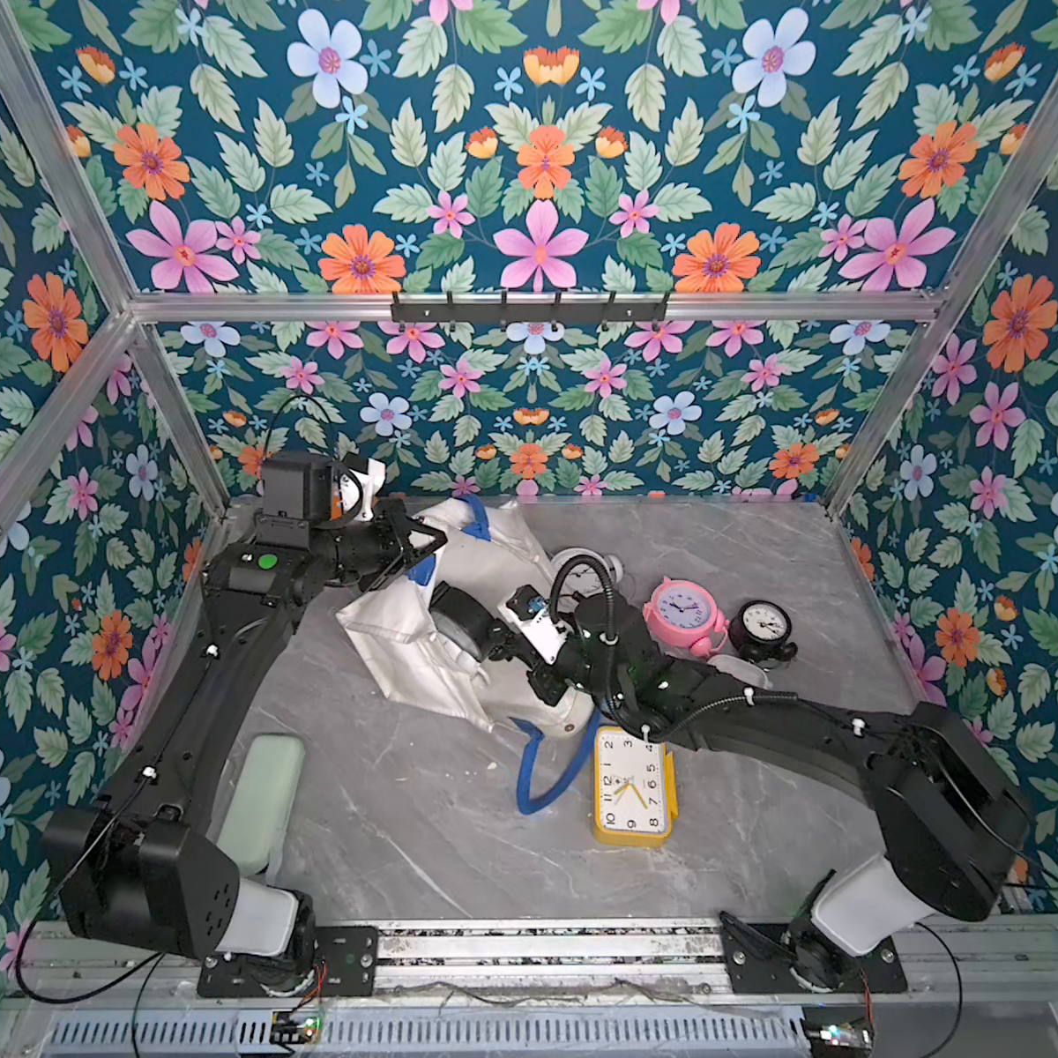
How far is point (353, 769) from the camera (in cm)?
91.4
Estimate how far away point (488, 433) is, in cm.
115.6
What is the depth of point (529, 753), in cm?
78.2
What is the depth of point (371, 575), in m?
0.698
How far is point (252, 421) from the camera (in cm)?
113.2
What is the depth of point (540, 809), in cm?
85.9
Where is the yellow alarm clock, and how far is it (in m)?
(637, 787), 0.863 m
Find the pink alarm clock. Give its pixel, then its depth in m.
(679, 612), 1.045 m
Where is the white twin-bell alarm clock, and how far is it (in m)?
(574, 569), 0.665 m
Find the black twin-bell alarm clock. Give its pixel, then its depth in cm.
(756, 631), 100.7 cm
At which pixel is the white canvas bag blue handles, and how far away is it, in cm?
(487, 543), 74.9 cm
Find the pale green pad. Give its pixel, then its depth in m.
(260, 808), 0.847 m
